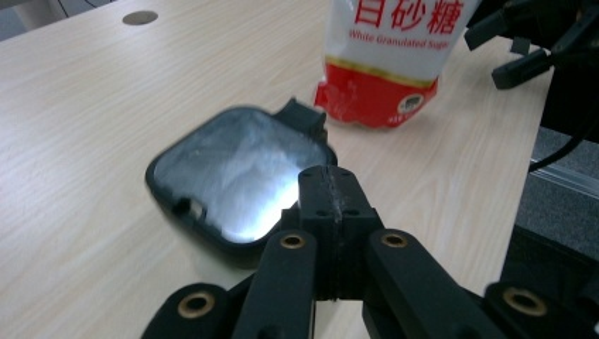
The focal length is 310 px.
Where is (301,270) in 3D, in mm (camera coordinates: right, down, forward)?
(0, 21, 64)

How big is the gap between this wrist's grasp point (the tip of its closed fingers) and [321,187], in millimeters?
9

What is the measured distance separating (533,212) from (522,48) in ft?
2.753

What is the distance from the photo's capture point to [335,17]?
22.5 cm

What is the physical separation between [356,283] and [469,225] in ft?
0.594

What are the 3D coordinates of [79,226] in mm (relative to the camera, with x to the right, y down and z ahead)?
(-158, 41, 218)

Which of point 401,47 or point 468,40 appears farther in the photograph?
point 468,40

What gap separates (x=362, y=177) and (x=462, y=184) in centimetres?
8.3

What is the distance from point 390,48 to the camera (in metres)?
0.222

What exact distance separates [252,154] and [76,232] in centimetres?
14.9

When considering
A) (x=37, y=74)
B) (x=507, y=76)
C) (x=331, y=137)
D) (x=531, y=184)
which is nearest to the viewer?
(x=331, y=137)

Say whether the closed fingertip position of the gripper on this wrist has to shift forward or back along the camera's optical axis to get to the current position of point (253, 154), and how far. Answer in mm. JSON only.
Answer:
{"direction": "forward", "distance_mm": 56}

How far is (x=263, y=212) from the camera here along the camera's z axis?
0.140 m

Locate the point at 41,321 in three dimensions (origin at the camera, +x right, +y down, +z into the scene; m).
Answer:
(-0.150, 0.088, 0.178)

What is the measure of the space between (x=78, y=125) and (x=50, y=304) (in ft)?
0.561

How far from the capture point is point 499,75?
0.311 m

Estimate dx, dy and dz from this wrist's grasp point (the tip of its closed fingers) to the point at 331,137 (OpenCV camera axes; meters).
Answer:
(0.020, -0.037, 0.170)

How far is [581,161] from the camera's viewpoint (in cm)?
110.8

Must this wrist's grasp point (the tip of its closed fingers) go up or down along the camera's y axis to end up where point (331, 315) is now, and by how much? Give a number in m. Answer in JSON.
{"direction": "down", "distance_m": 0.081}

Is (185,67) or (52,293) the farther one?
(185,67)

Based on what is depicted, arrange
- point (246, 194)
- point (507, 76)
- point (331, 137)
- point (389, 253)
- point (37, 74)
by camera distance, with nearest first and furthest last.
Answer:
1. point (389, 253)
2. point (246, 194)
3. point (331, 137)
4. point (507, 76)
5. point (37, 74)

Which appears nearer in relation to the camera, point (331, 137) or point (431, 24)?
point (431, 24)

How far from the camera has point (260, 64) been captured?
14.33 inches

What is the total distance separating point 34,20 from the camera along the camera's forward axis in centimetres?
129.1

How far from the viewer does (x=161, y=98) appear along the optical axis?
1.038ft

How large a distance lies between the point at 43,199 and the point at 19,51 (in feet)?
0.845

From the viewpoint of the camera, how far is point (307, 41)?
1.321ft
